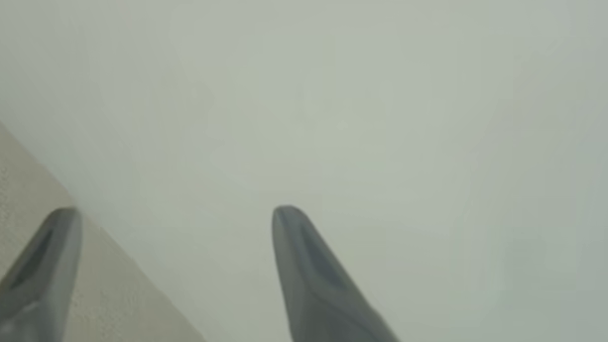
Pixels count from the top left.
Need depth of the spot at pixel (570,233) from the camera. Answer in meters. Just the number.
0.978

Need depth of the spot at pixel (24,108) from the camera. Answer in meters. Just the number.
0.536

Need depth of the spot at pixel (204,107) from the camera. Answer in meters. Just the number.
0.618

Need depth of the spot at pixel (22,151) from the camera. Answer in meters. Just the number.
0.401

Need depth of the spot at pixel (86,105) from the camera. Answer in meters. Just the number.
0.562

